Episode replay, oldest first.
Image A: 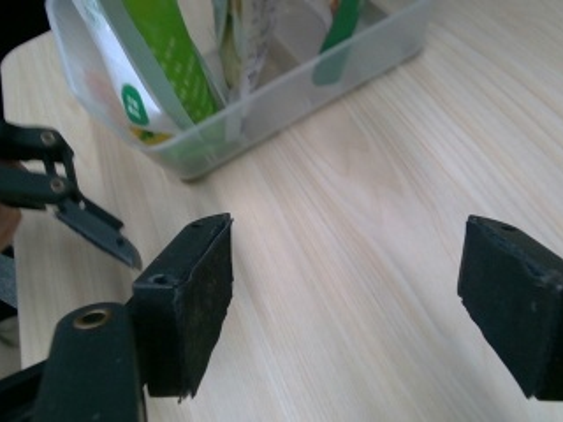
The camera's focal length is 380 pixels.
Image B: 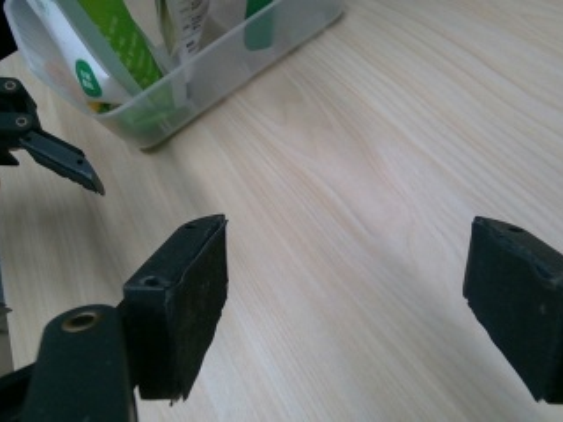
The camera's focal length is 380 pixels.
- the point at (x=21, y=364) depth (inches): 10.0
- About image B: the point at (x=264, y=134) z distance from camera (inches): 11.3
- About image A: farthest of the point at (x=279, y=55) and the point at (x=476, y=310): point at (x=279, y=55)
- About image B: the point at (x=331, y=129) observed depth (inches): 10.5
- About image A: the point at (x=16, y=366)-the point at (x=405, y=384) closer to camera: point at (x=405, y=384)
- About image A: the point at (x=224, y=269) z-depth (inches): 3.7
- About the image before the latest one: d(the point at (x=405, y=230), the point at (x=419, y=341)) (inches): 2.5
